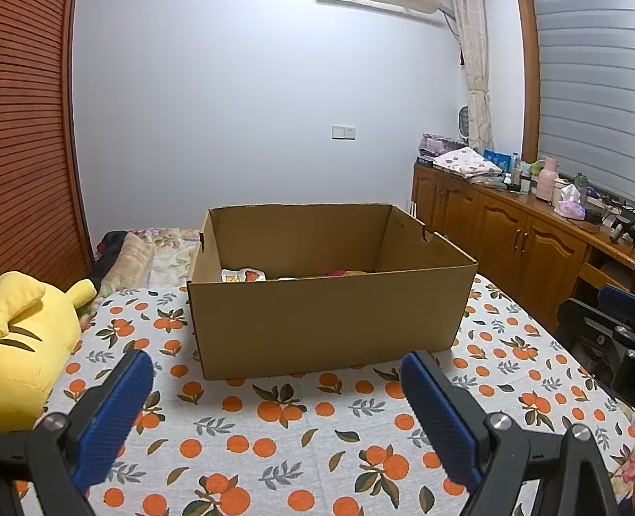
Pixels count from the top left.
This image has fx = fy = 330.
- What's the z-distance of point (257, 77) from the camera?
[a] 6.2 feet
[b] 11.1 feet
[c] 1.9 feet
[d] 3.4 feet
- [a] 6.2 feet
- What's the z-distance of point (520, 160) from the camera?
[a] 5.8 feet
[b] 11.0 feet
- [a] 5.8 feet
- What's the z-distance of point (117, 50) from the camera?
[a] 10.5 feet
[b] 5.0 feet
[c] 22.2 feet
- [b] 5.0 feet
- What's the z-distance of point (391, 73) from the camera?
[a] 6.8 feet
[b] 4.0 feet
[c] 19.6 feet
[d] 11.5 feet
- [a] 6.8 feet
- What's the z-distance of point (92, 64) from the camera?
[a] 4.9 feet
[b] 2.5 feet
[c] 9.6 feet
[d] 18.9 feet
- [a] 4.9 feet
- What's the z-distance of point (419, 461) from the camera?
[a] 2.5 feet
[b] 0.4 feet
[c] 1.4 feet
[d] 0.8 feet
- [d] 0.8 feet
